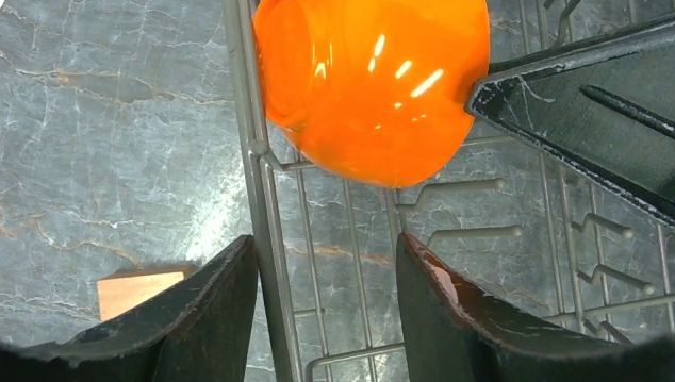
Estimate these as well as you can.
Seen from the camera, point (71, 191) lies at a depth of 11.1 in.
Seen from the camera, point (70, 197) lies at a depth of 11.1 in.
Seen from the camera, point (267, 22) lies at a depth of 7.1 in.
Seen from the camera, point (398, 97) lies at a depth of 6.5 in.
Seen from the camera, point (582, 308) lies at a depth of 12.1 in.
Seen from the camera, point (93, 279) lies at a depth of 11.1 in.
The camera depth at point (384, 204) is 11.7 in.
